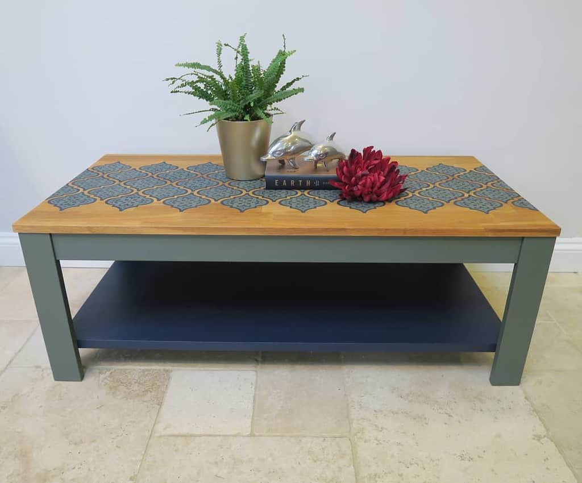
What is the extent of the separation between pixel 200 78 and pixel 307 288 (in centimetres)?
68

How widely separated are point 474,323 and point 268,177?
693 mm

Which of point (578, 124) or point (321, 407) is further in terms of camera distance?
point (578, 124)

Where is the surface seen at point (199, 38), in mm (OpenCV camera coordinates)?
(-294, -652, 1530)

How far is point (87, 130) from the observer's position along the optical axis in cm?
166

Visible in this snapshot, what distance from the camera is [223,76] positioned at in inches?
50.8

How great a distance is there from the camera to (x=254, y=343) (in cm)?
123

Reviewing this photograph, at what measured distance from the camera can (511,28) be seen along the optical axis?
1.52m

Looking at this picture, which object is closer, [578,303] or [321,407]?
[321,407]

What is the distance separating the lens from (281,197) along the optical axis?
1.25 m

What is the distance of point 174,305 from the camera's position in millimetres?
1378

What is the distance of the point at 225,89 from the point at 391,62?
59 cm

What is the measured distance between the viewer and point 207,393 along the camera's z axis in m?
1.24

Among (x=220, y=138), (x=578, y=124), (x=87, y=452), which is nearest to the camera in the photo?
(x=87, y=452)

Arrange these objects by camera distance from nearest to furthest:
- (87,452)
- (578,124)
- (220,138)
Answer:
(87,452) → (220,138) → (578,124)

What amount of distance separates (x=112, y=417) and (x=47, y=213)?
1.71ft

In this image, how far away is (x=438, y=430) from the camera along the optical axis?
1130 millimetres

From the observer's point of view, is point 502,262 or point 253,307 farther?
point 253,307

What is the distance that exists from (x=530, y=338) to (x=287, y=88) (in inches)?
41.7

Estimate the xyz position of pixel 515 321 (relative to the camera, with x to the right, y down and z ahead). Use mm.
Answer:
(560, 199, 1191)

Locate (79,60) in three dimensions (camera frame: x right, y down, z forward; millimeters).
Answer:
(-695, -594, 1566)

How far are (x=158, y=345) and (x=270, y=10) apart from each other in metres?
1.06

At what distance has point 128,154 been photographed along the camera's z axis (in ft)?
5.47
